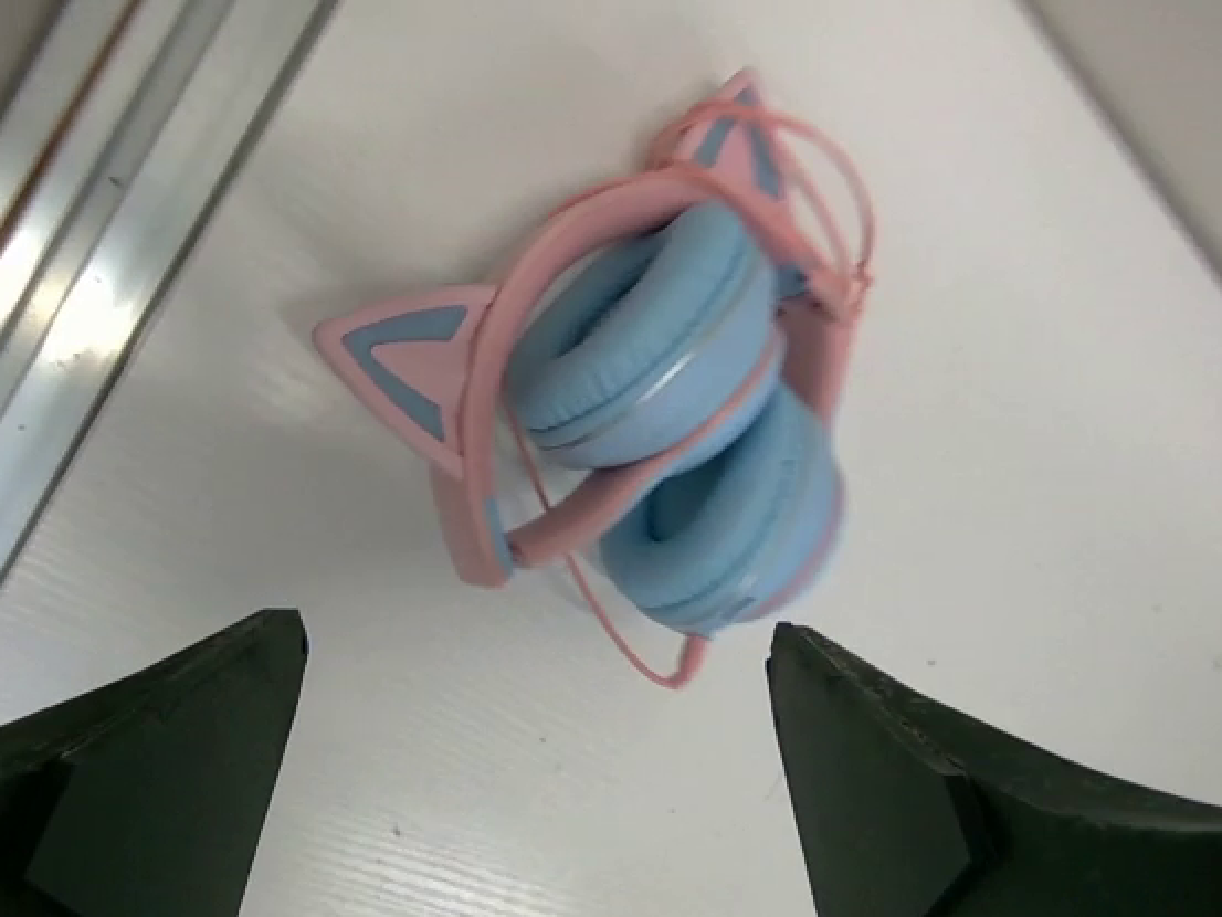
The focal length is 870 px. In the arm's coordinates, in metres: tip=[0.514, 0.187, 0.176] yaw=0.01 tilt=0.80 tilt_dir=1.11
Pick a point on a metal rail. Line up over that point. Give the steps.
Metal rail: pixel (47, 288)
Spot straight below the gripper: (355, 508)
Offset right in the image ≈ -0.084 m
Offset up in the image ≈ 0.067 m
Image right, in the arm's axes = (cos(yaw), sin(yaw)) = (cos(0.01), sin(0.01)) = (1.000, 0.010)
Image up, in the arm's axes = (-sin(yaw), cos(yaw)) = (-0.010, 1.000)
Move = offset right · image right + offset up · image up = -0.084 · (1.000, 0.010) + 0.067 · (-0.010, 1.000) = (-0.085, 0.066) m
Goal = tip + move = (0.514, 0.187) + (-0.085, 0.066) = (0.429, 0.253) m
Length of the move = √((-0.085)² + 0.066²) = 0.108 m
Lined up to begin with (within 0.02 m)? 0.108 ≥ 0.02, so no
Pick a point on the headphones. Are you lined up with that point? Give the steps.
Headphones: pixel (666, 409)
Spot straight below the gripper: (355, 508)
Offset right in the image ≈ 0.068 m
Offset up in the image ≈ 0.034 m
Image right, in the arm's axes = (cos(yaw), sin(yaw)) = (cos(0.01), sin(0.01)) = (1.000, 0.010)
Image up, in the arm's axes = (-sin(yaw), cos(yaw)) = (-0.010, 1.000)
Move = offset right · image right + offset up · image up = 0.068 · (1.000, 0.010) + 0.034 · (-0.010, 1.000) = (0.068, 0.035) m
Goal = tip + move = (0.514, 0.187) + (0.068, 0.035) = (0.582, 0.222) m
Length of the move = √(0.068² + 0.035²) = 0.076 m
Lined up (within 0.02 m)? 0.076 ≥ 0.02, so no
